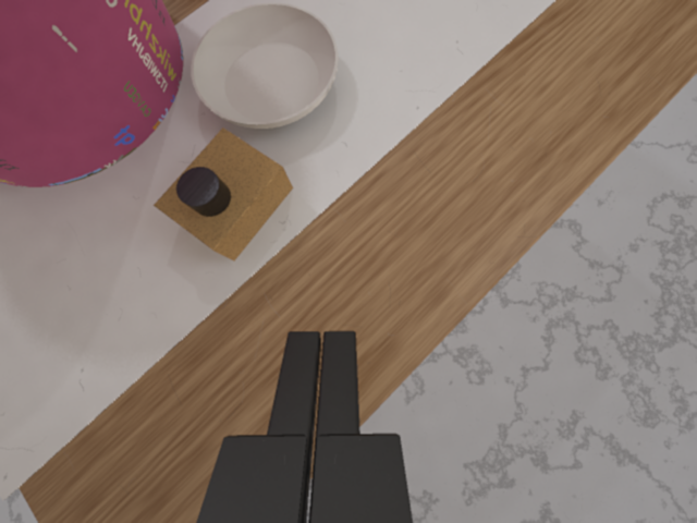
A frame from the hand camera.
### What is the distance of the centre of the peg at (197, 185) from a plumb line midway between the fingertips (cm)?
10.3 cm

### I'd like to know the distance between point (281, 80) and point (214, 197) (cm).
11.9 cm

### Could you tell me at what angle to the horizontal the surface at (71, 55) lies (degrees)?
86°

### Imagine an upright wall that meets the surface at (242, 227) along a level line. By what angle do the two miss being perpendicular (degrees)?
90°

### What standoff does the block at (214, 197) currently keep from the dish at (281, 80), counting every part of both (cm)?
1.0 cm

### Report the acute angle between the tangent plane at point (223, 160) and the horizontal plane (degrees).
0°

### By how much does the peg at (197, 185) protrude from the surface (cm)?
1.5 cm

